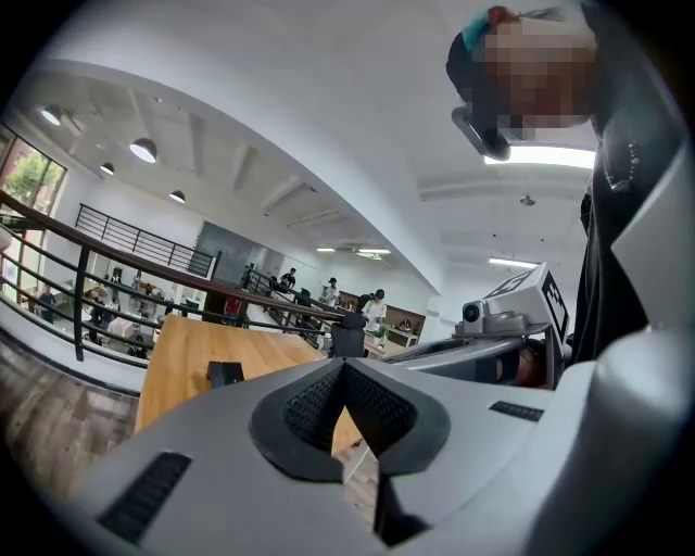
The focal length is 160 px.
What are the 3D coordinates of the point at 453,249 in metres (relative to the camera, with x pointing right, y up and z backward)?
(2.819, 0.781, -3.796)

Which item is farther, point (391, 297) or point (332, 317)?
point (391, 297)

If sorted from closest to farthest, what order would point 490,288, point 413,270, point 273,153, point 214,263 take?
point 273,153 → point 413,270 → point 490,288 → point 214,263

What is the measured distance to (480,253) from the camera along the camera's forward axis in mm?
3442

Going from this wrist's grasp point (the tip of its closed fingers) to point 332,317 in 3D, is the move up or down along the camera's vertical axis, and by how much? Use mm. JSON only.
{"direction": "down", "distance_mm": 355}

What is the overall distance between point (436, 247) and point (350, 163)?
2.893 meters

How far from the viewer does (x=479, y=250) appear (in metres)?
3.369

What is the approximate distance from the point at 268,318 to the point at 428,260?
3.872m

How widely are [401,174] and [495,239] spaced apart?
259.0cm

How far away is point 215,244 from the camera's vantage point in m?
5.246

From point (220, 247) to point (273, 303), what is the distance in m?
6.048

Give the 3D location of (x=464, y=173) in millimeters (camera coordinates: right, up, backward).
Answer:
(1807, 1612, -1912)

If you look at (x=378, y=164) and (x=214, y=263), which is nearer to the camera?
(x=378, y=164)

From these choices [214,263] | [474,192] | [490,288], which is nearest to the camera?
[474,192]

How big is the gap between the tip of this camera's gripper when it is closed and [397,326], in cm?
513.6

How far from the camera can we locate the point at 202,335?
0.691m

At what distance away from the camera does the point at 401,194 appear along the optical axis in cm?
230.0

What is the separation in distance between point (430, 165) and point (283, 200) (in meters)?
4.196

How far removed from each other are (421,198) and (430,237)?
0.926 metres

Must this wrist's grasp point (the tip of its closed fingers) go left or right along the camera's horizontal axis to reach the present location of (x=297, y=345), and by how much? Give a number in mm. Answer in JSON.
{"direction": "left", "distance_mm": 362}

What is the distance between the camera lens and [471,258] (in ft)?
12.521

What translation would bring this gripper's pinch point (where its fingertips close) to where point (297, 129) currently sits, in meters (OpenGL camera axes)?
(-0.426, 1.353, -0.992)

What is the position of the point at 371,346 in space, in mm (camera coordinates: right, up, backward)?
(328, -834, -1913)

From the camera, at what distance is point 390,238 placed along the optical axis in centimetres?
216.0

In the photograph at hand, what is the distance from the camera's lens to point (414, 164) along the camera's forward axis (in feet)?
7.088

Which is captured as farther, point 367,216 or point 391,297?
point 391,297

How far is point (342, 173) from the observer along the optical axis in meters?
1.499
